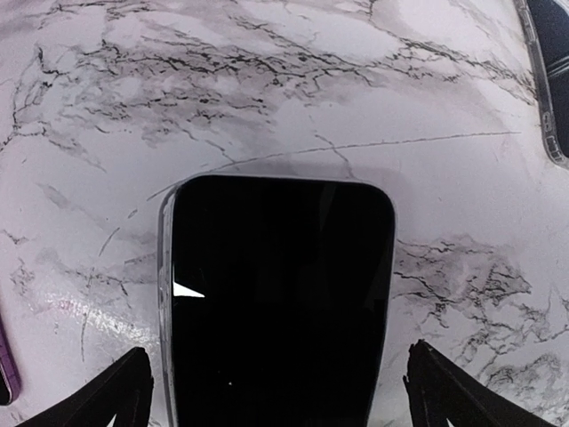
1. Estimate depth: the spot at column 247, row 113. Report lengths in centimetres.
11.4 centimetres
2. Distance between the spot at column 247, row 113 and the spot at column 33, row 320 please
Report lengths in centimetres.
13.0 centimetres
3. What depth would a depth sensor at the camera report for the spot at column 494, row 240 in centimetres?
12.2 centimetres
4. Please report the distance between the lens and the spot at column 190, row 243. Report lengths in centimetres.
9.0 centimetres
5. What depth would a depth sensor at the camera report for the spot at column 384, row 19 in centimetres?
12.4 centimetres
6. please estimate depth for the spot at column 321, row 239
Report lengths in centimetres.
9.4 centimetres
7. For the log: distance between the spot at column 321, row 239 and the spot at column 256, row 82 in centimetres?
6.8 centimetres
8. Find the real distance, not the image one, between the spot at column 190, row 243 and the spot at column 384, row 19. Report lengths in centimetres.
13.4 centimetres
